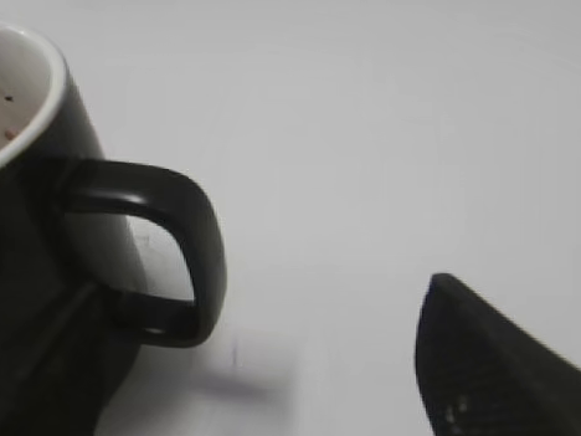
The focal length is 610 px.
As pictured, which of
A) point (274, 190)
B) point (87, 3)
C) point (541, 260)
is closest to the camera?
point (541, 260)

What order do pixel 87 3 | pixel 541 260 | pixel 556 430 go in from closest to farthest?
pixel 556 430
pixel 541 260
pixel 87 3

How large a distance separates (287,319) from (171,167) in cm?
8.7

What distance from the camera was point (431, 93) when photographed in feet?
0.921

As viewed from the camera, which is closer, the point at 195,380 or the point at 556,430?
the point at 556,430

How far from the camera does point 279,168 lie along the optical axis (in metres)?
0.244

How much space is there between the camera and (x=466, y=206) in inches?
8.97

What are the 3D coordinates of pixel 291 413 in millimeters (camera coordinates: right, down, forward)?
(0, 54, 170)

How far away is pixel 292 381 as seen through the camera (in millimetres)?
176

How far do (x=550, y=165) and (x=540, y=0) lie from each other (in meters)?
0.148

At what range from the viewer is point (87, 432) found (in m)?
0.110

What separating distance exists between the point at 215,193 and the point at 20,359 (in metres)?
0.149

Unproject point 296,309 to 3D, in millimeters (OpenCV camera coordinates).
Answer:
(2, 29, 194)

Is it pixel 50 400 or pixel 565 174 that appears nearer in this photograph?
pixel 50 400

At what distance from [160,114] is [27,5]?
13.9cm

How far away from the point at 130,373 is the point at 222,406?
0.029 metres

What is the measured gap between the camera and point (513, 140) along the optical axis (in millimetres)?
256

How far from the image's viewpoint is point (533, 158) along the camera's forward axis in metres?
0.248

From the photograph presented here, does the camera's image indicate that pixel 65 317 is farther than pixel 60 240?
No

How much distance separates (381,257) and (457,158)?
2.53 inches

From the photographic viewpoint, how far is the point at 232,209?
0.226 metres

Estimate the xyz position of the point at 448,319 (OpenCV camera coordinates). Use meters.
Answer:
(0.027, 0.017, 0.106)

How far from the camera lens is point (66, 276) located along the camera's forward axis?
13.9cm
